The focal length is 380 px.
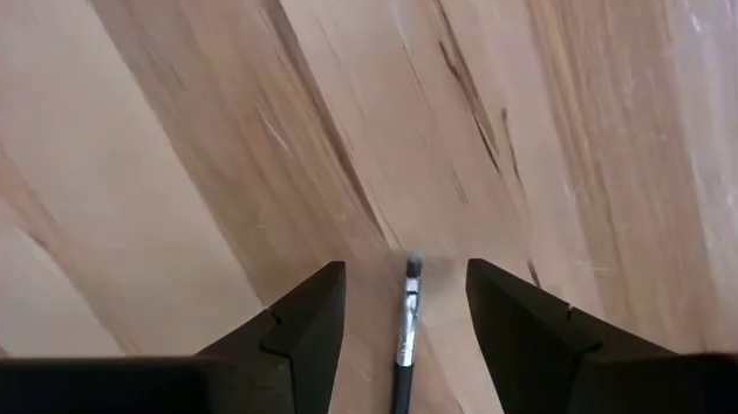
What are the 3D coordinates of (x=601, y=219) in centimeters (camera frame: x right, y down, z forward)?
(6.9, 0.4, 11.0)

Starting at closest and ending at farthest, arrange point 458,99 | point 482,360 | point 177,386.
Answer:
1. point 177,386
2. point 458,99
3. point 482,360

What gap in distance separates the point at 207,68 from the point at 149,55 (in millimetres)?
15

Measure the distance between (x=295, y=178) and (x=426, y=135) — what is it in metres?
0.039

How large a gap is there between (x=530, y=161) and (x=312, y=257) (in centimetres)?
6.9

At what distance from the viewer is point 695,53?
0.097 m

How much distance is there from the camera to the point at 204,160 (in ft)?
0.352

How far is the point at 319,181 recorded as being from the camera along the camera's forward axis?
0.109 meters

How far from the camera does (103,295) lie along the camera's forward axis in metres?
0.120

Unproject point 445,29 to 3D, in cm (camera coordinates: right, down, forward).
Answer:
(2.0, -4.6, 9.7)

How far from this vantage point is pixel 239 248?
11.5cm

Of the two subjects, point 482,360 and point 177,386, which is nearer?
point 177,386

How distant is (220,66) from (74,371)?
0.277 feet

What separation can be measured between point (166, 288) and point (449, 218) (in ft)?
0.294

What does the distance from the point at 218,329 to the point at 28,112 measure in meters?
0.081

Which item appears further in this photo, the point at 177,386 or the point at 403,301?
the point at 403,301

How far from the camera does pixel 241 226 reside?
0.113 m

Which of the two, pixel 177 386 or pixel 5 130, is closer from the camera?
pixel 177 386

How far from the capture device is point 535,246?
0.113m

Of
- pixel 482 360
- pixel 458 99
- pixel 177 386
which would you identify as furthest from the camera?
pixel 482 360

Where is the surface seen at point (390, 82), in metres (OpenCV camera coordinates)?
(0.006, -0.033, 0.101)

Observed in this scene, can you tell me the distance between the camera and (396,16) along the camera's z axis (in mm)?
96

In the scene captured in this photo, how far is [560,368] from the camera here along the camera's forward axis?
6.1cm
